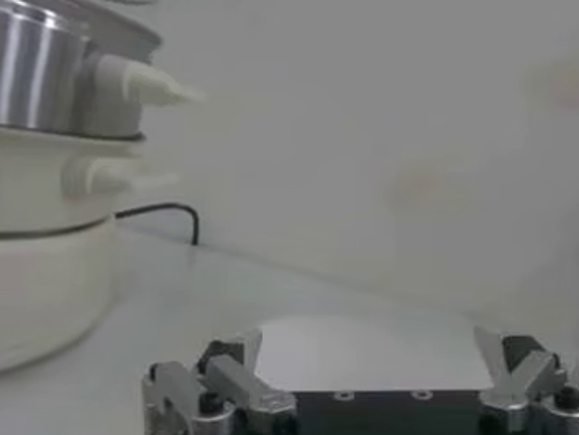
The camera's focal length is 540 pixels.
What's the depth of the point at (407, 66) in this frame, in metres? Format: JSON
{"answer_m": 0.660}

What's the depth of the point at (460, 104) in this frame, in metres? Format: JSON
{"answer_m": 0.658}

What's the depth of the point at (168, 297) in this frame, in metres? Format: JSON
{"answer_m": 0.523}

